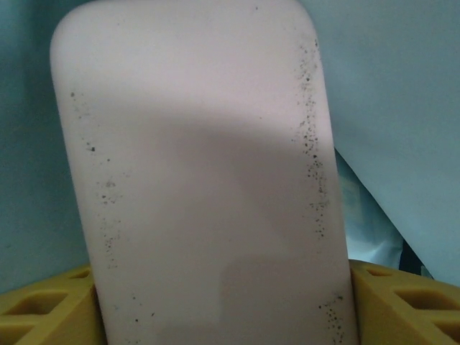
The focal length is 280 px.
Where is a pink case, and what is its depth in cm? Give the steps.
Position in the image: (194, 144)
Endpoints: (75, 191), (334, 159)
Size in pixels = √((334 - 75)² + (191 - 159)²) = 261 px
Real size ≈ 6.4 cm
Depth = focal length × real size / size in pixels = 280 × 6.4 / 261 = 6.9 cm
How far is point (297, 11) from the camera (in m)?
0.070
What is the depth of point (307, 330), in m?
0.072
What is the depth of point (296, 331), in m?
0.071
